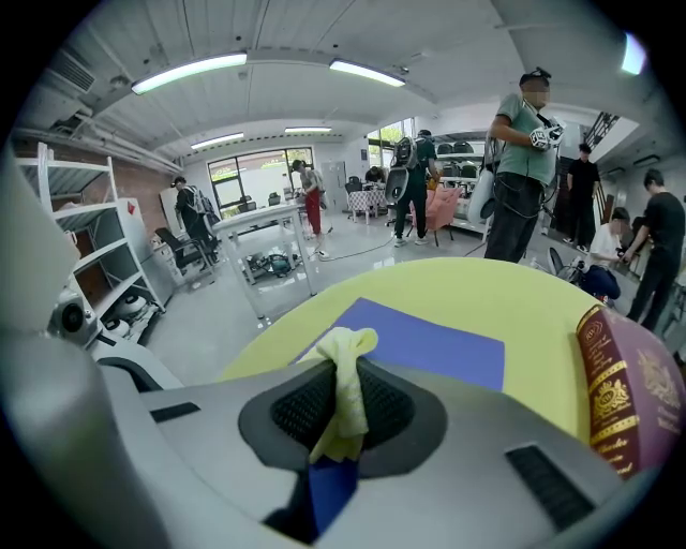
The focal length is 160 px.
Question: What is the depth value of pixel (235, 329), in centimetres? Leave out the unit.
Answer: 124.1

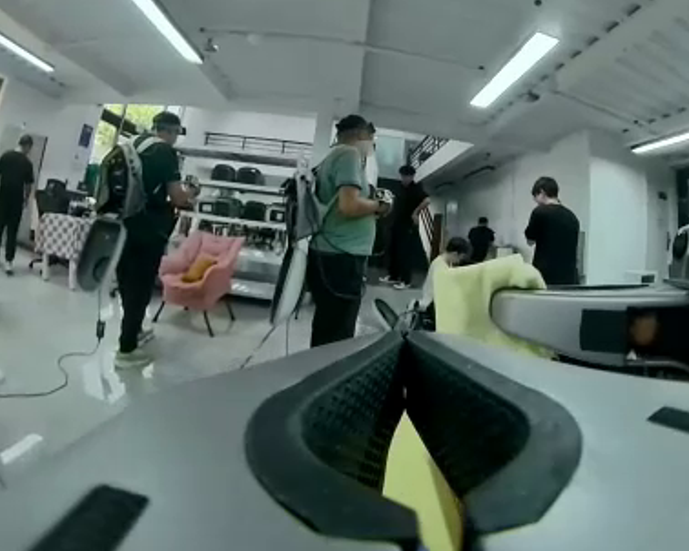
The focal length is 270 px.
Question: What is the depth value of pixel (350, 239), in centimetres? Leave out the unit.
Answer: 134.6

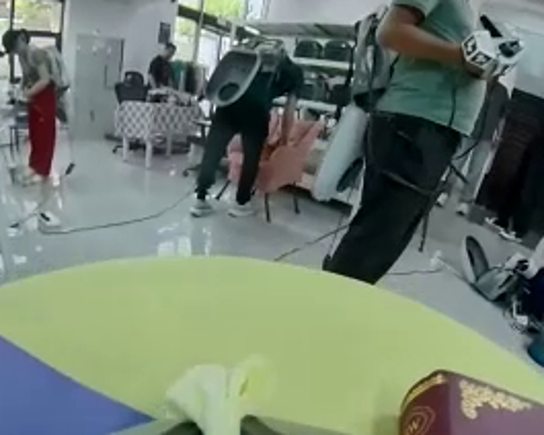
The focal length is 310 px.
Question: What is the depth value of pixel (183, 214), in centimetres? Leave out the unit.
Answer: 247.4

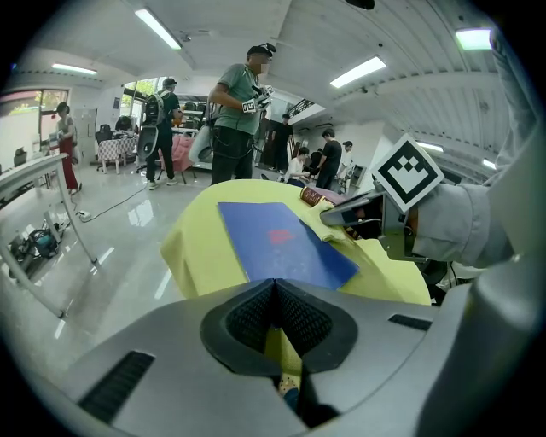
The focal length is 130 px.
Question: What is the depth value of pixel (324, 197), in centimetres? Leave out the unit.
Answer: 34.3

